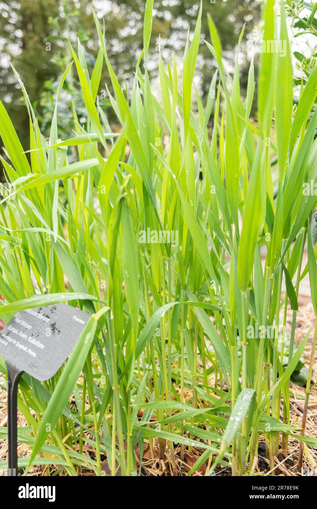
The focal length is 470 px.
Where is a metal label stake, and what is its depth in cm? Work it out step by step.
Pixel: (12, 417)
Edges: (12, 366), (12, 475)
Apparent size = 475 - 366 = 109 px
True size: about 14.5 cm
Depth = focal length * true size / apparent size = 470 * 14.5 / 109 = 62.5 cm
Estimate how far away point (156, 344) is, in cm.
74.3
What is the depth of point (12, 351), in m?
0.64
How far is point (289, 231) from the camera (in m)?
0.66
